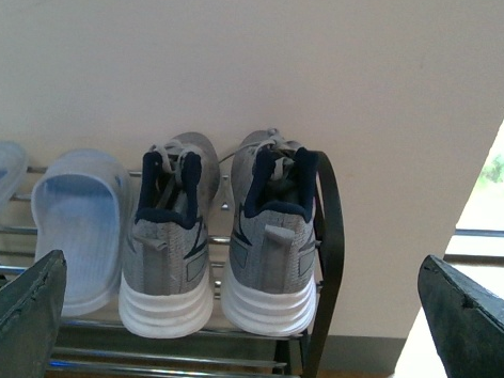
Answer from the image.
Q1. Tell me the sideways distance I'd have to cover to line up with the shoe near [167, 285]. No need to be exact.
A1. 4cm left

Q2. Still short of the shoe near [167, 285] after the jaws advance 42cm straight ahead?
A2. no

